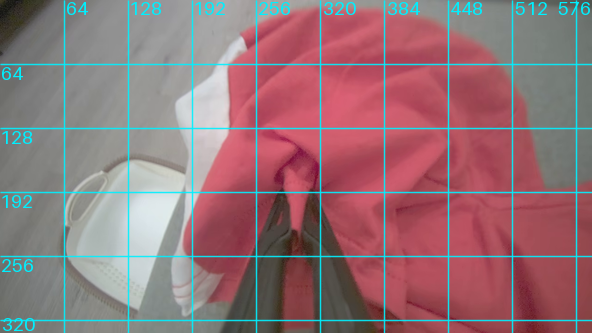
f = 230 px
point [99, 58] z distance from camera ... 82 centimeters.
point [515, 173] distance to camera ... 11 centimeters.
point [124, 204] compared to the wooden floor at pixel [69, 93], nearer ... Point [124, 204].
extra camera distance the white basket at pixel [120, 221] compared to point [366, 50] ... 33 centimeters.
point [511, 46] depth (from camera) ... 15 centimeters.
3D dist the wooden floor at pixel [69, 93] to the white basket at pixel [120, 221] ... 68 centimeters.
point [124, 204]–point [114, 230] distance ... 5 centimeters.
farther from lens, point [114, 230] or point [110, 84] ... Point [110, 84].
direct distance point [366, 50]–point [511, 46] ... 13 centimeters.
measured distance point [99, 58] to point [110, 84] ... 18 centimeters.
